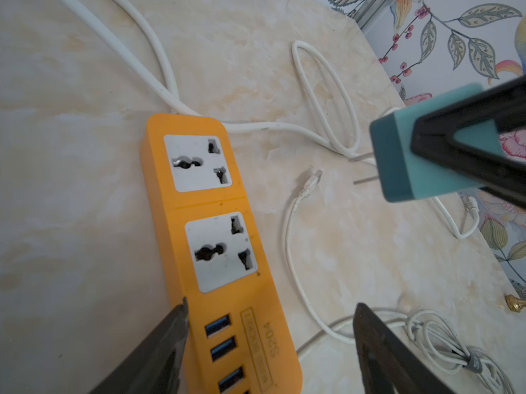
<question>How far apart are the fingertips and the orange power strip?</question>
<answer>0.024m.</answer>
